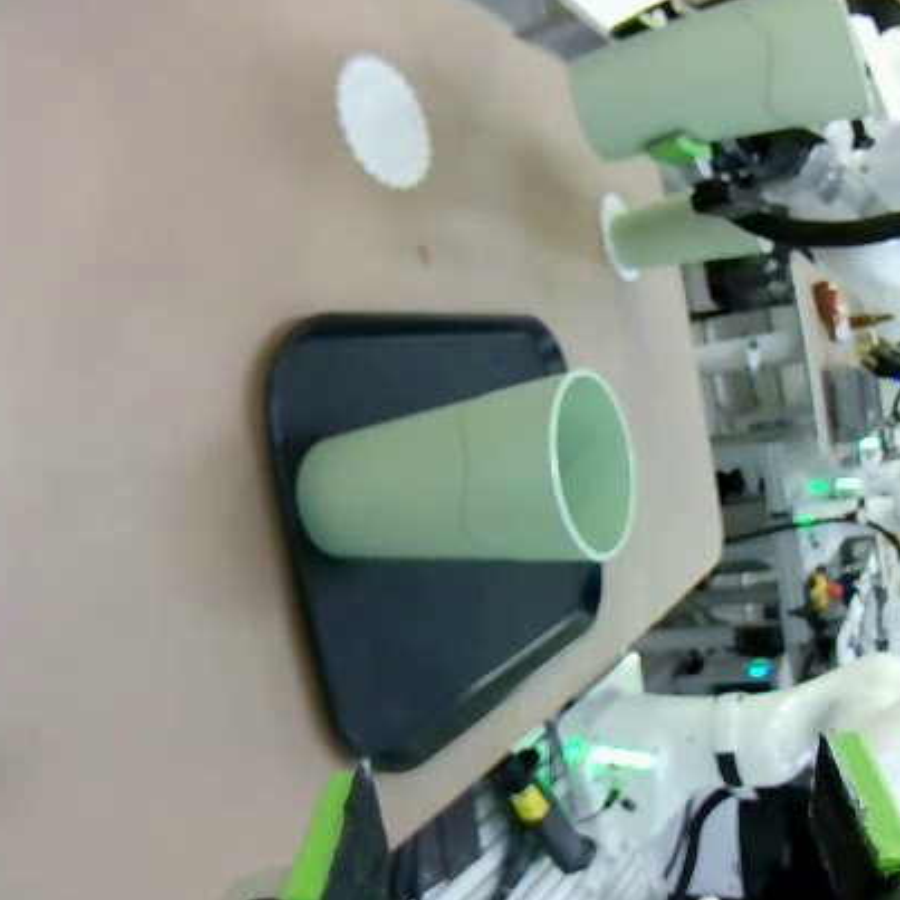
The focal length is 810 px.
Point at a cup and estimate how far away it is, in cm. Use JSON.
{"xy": [465, 496], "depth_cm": 35.1}
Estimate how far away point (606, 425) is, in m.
0.39
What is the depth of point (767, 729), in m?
0.85
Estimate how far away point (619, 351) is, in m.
0.82
